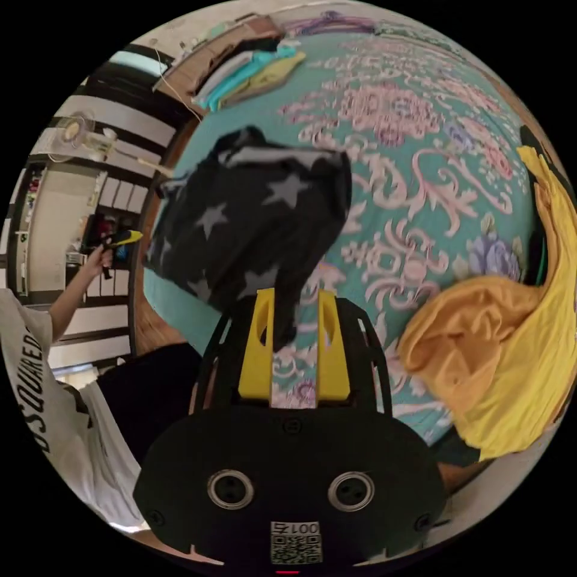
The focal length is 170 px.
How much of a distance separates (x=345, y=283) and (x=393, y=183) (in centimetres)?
17.9

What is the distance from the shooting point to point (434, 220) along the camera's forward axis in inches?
7.00

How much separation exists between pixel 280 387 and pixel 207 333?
20.7cm

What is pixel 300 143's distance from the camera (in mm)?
256

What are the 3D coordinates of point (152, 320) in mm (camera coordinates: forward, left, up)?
(1770, 1823, -327)

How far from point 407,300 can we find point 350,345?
0.184 metres

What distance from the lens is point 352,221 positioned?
0.229m

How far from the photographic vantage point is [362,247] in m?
0.224

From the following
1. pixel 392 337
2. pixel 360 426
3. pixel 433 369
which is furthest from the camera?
pixel 392 337

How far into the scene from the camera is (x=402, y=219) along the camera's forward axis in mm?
198

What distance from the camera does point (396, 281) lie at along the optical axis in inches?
8.19

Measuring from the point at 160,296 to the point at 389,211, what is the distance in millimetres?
620

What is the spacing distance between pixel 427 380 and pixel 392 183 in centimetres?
28.1

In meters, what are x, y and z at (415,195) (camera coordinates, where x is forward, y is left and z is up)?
(0.185, -0.188, 0.151)

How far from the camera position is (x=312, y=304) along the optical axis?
0.255 m

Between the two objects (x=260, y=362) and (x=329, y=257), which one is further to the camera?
(x=329, y=257)

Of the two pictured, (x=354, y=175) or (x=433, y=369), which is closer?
(x=433, y=369)

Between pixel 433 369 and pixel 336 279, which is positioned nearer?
pixel 433 369

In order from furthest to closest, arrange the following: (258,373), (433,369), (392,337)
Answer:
(392,337)
(433,369)
(258,373)

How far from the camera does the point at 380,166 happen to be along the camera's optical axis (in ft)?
0.660

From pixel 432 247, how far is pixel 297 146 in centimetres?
30.6

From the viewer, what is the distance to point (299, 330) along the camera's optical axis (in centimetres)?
26.3

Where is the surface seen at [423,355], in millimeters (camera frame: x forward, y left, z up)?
(166, -169, -76)
